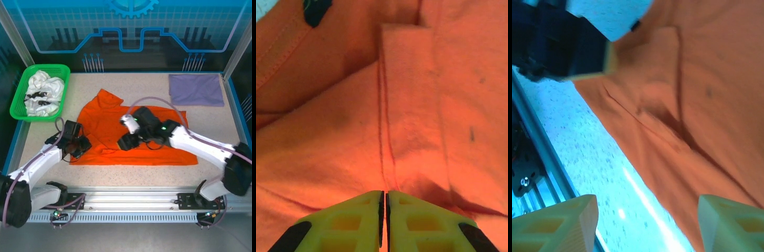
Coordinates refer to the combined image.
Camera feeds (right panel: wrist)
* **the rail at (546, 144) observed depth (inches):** 13.9
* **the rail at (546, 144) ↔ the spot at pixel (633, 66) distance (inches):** 7.8
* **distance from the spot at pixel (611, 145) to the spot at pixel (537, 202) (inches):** 6.4
